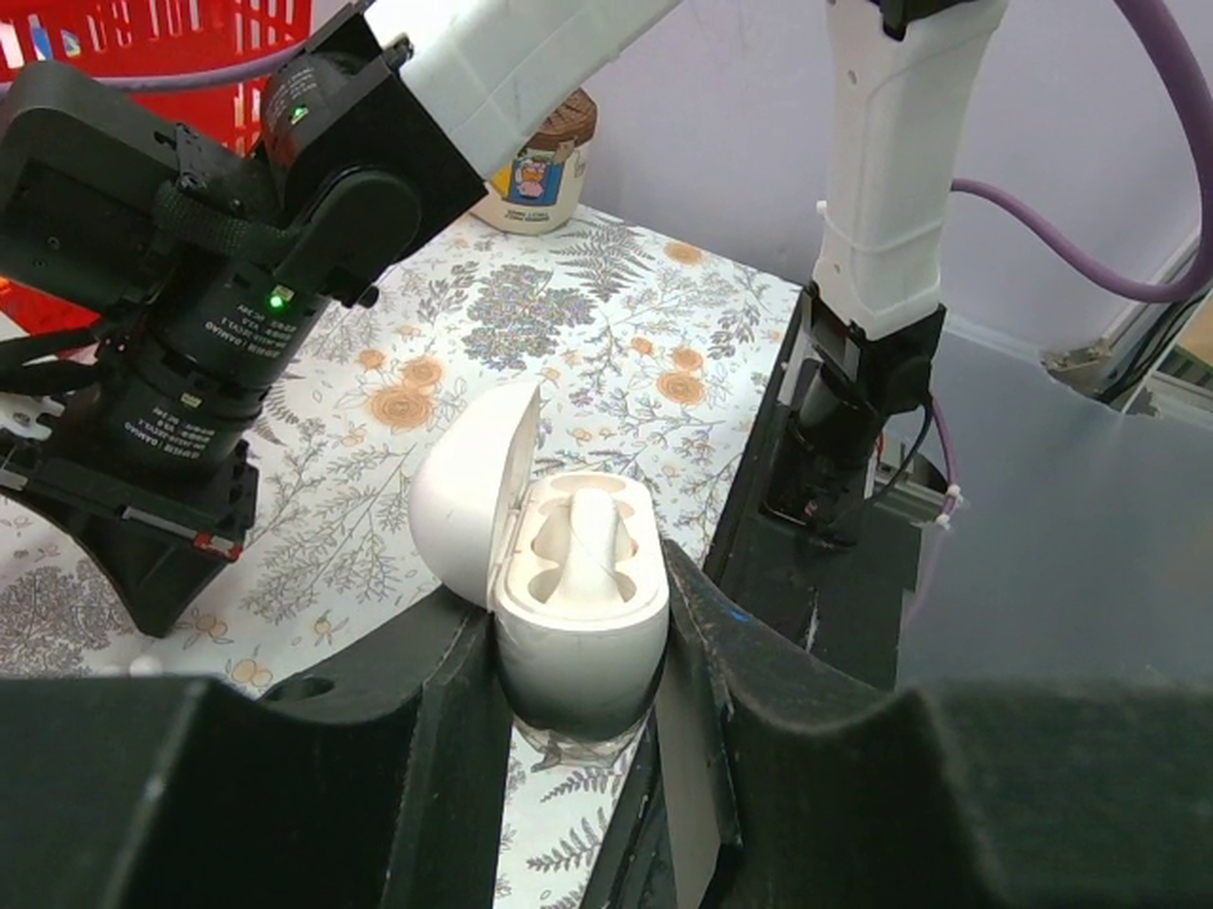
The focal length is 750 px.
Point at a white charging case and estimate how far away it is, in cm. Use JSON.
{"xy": [579, 667], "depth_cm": 9.3}
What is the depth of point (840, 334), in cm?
47.1
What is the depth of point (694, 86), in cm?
71.5
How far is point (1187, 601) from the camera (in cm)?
54.2
